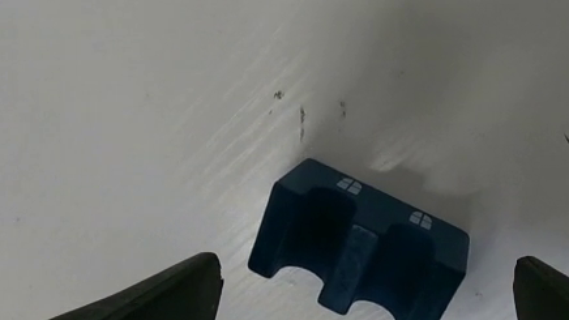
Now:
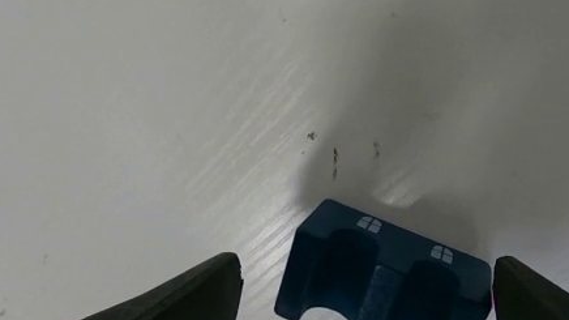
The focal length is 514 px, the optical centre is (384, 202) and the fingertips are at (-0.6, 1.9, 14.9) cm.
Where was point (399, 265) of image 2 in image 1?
[376, 227]
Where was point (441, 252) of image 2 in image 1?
[420, 218]
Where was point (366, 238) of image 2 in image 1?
[344, 198]
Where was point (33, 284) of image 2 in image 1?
[7, 247]
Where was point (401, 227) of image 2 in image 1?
[381, 191]
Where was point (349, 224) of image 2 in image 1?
[328, 183]
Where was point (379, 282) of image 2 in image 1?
[354, 243]
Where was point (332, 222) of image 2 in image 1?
[311, 180]
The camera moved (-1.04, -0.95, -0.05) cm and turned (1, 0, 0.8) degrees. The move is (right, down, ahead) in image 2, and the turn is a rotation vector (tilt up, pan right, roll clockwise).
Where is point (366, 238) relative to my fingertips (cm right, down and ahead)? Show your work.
Match in image 1: (344, 198)
Lens distortion: small
Corrected for the turn = (344, 198) rotated by (-1, 0, -0.8) degrees = (344, 208)
Parallax in y = 208 - 238 = -30 px
Pixels from centre = 208 - 202 = 6 px
Depth = (focal length * move down - pixels from centre * move ahead) / parallax = (514 * (-0.95) - 6 * (-0.05)) / (-30) = (-488.3 - (-0.3)) / (-30) = -488 / (-30) = 16.3 cm
Right of the camera = (x - centre x) * depth / focal length = (366 - 384) * 16.3 / 514 = -0.6 cm
Down from the camera = (y - centre y) * depth / focal length = (238 - 202) * 16.3 / 514 = 1.1 cm
From the fingertips = (right, down, depth) - fingertips = (-0.6, 1.1, 16.3) - (-0.6, 1.9, 14.9) = (0.0, -0.8, 1.4) cm
Is that point where the fingertips would close? maybe
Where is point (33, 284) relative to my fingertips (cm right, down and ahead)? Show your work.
Match in image 1: (7, 247)
Lens distortion: small
Corrected for the turn = (7, 247) rotated by (-1, 0, -0.8) degrees = (7, 261)
Parallax in x = 7 - 33 = -26 px
Pixels from centre = 7 - 384 = -377 px
Depth = (focal length * move right - pixels from centre * move ahead) / parallax = (514 * (-1.04) - (-377) * (-0.05)) / (-26) = (-534.56 - 18.85) / (-26) = -553.41 / (-26) = 21.3 cm
Right of the camera ~ -14.8 cm
Down from the camera ~ 3.4 cm
From the fingertips = (right, down, depth) - fingertips = (-14.8, 3.4, 21.3) - (-0.6, 1.9, 14.9) = (-14.2, 1.5, 6.4) cm
Is that point where the fingertips would close? no
